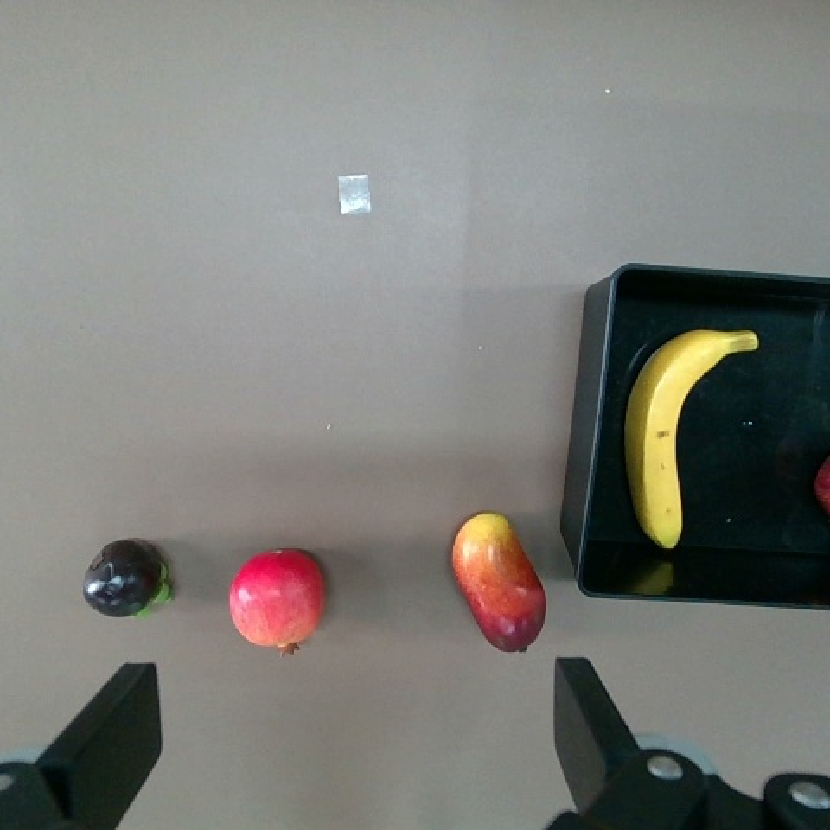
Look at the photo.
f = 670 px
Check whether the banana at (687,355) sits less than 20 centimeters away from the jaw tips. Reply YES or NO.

NO

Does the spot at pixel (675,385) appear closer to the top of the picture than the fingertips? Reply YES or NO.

YES

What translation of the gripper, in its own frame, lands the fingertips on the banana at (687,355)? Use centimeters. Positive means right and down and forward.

(23.4, -8.3, 37.3)

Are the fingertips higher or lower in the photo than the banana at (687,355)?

lower

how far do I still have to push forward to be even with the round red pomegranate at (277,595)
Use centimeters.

35.6

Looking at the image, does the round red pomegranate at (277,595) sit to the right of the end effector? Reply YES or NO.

NO

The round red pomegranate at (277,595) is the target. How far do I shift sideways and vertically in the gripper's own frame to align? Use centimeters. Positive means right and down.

(-8.9, 10.6)

